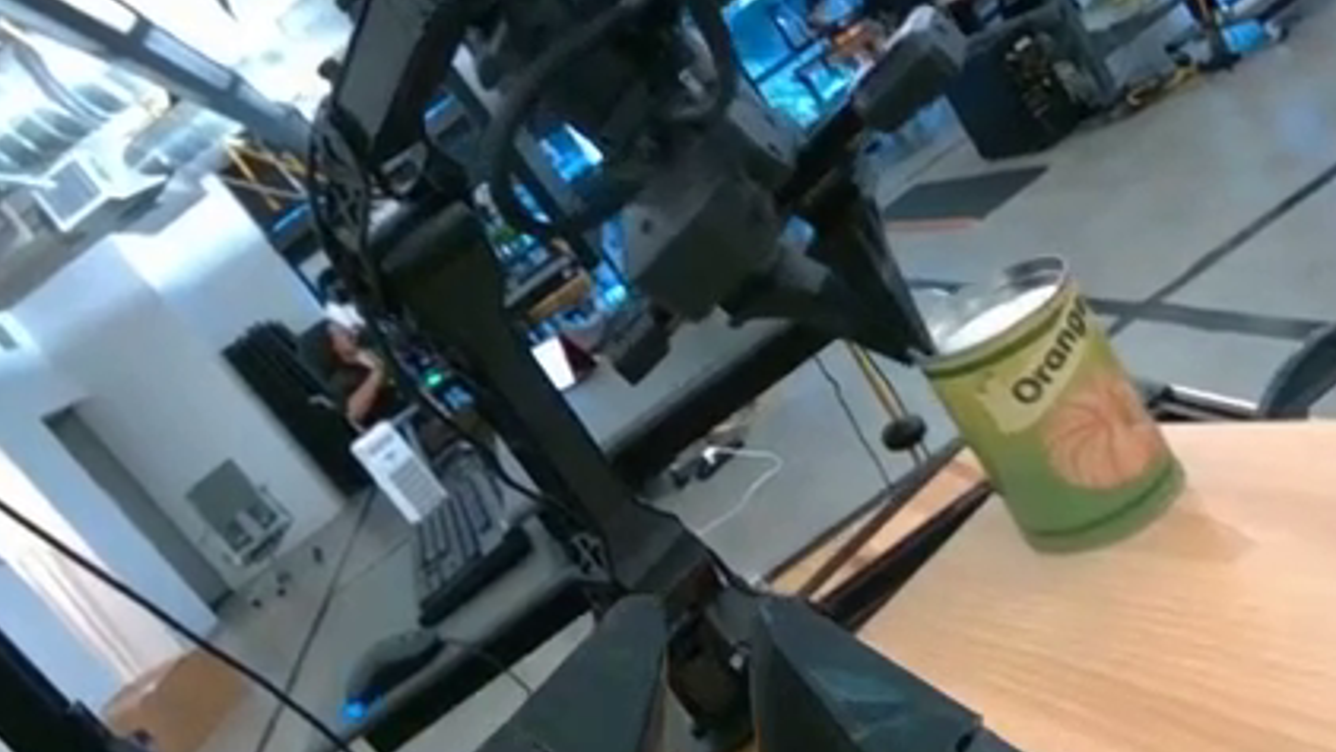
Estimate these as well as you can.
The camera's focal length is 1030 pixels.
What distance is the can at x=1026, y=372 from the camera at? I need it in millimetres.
Estimated at 406 mm.

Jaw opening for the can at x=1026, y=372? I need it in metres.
About 0.066 m, judging by the image.

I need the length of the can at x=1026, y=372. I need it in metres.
It's 0.114 m long.

